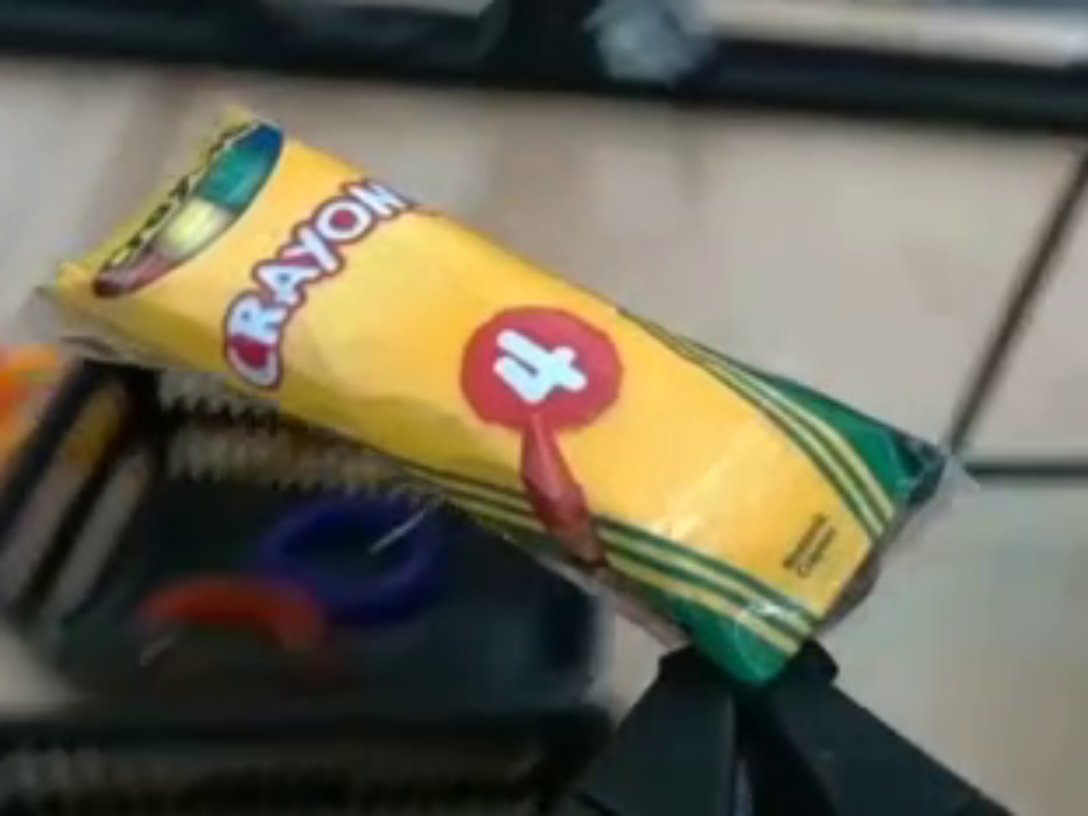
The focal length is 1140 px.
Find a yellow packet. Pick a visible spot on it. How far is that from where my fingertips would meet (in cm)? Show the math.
Where the fingertips would meet: at (730, 695), depth ≈ 10.9 cm
Yellow packet: at (697, 481), depth ≈ 10.1 cm
Forward = object depth − fingertip depth = 10.1 − 10.9 = -0.8 cm
Right of the fingertips ≈ -0.4 cm
Down from the fingertips ≈ -2.0 cm
Distance = √(forward² + right² + down²) = √((-0.8)² + (-0.4)² + (-2.0)²) = 2.2 cm
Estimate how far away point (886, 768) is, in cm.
7.8
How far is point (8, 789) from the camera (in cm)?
24.1
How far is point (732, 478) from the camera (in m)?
0.102
